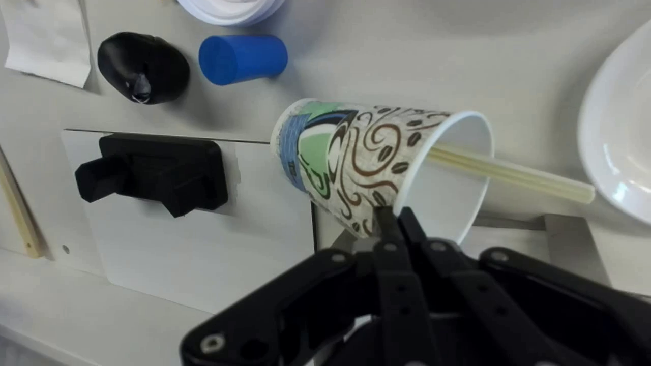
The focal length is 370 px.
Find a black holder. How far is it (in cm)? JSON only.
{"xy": [159, 178], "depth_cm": 29.4}
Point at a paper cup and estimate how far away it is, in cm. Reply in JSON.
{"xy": [351, 148], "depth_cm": 18.1}
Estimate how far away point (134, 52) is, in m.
0.271
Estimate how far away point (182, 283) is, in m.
0.420
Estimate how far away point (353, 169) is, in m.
0.176
